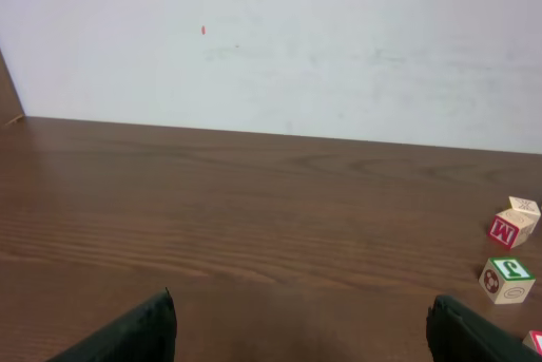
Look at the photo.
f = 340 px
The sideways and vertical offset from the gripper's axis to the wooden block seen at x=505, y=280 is 17.6 centimeters right and 12.7 centimeters down.
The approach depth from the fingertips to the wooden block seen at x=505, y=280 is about 16.0 centimeters.
